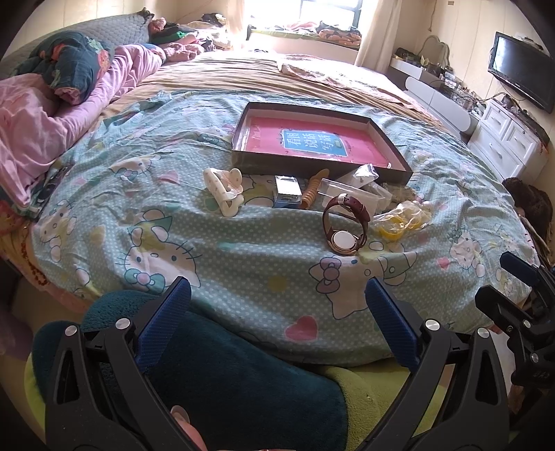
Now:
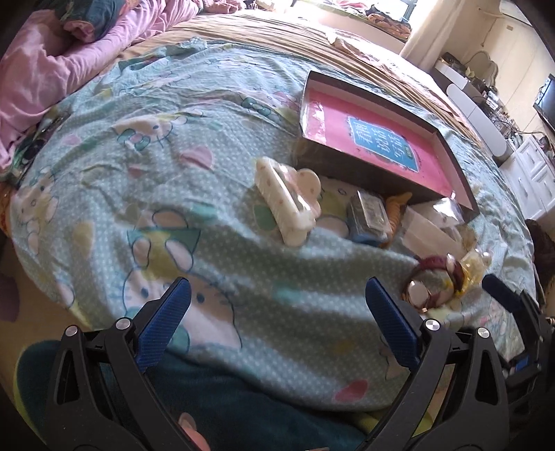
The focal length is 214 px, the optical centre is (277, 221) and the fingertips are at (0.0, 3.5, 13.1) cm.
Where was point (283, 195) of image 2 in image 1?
[217, 184]
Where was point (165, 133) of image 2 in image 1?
[147, 167]
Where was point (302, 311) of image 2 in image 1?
[238, 254]
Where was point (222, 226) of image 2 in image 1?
[183, 211]
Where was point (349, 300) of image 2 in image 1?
[275, 246]
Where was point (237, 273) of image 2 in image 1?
[194, 237]
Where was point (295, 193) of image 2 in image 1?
[226, 183]
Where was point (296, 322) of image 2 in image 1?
[235, 264]
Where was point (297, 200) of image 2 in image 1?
[227, 186]
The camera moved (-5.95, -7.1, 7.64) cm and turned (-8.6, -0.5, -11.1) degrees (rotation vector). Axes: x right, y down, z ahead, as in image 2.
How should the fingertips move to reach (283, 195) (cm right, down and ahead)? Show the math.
Match in image 1: (217, 184)
Lens distortion: small
Without the rotation = (217, 184) rotated by (8.6, 0.5, 11.1) degrees = (228, 139)
Disparity in y = 139 − 195 = -56 px
Pixels from centre = 139 − 221 = -82 px
Depth = (focal length × move down − pixels from centre × move ahead) ÷ disparity = (214 × (-7.1) − (-82) × 7.64) ÷ (-56) = (-1519.4 − (-626.48)) ÷ (-56) = -892.92 ÷ (-56) = 15.9 cm
Right of the camera = (x − centre x) × depth ÷ focal length = (283 − 277) × 15.9 ÷ 214 = 0.4 cm
Down from the camera = (y − centre y) × depth ÷ focal length = (195 − 221) × 15.9 ÷ 214 = -1.9 cm
Offset = (right, down, depth) − fingertips = (0.4, -1.9, 15.9) − (0.0, 3.5, 13.1) = (0.4, -5.4, 2.8) cm
Is that point where the fingertips would close? no
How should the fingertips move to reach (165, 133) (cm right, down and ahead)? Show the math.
Match in image 1: (147, 167)
Lens distortion: too large to triangulate
Depth ≈ 19.9 cm
Right of the camera ≈ -12.3 cm
Down from the camera ≈ -9.7 cm
Offset = (right, down, depth) − fingertips = (-12.3, -9.7, 19.9) − (0.0, 3.5, 13.1) = (-12.3, -13.2, 6.8) cm
Is that point where the fingertips would close? no
